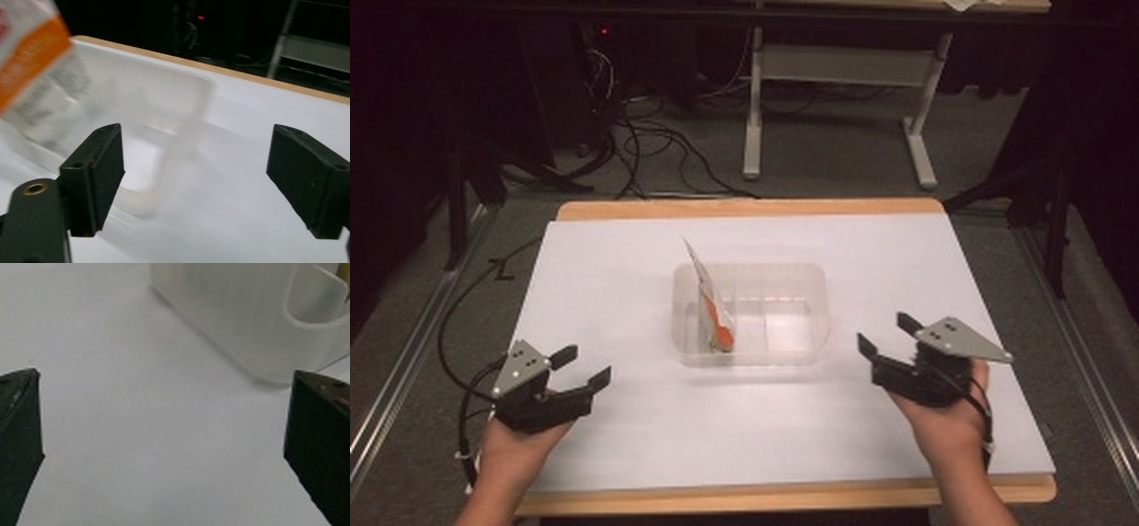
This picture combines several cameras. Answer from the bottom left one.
Check whether the distance from the camera to the spot at 201,357 is below 20 cm. (Y/N)
N.

Depth reading at the spot at 199,353? Answer in a sentence.
In camera coordinates, the spot at 199,353 has a depth of 26.1 cm.

Between the spot at 80,330 and the spot at 288,316, which is at greater depth? Answer in a sentence.
Of the spot at 80,330 and the spot at 288,316, the one with the larger depth is the spot at 80,330.

What's the range from the camera to the spot at 139,460? Answer in a sentence.
Relative to the camera, the spot at 139,460 sits at a depth of 20.3 cm.

how far between the spot at 246,377 and the container at 238,267
Answer in a sentence.
The real-world distance between the spot at 246,377 and the container at 238,267 is approximately 6.5 cm.

what is distance between the spot at 139,460 and the spot at 288,316
Answer in a sentence.
The spot at 139,460 and the spot at 288,316 sit about 9.9 cm from each other.

Estimate the extra distance from the camera to the spot at 246,377 compared with the container at 238,267. Answer in a sentence.
The range offset of the spot at 246,377 beyond the container at 238,267 is 3.6 cm.

